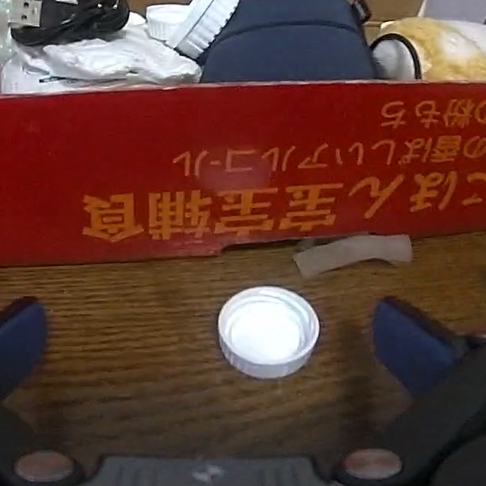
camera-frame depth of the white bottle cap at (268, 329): 6.5 in
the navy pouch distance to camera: 8.8 in
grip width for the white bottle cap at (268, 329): 1.2 in
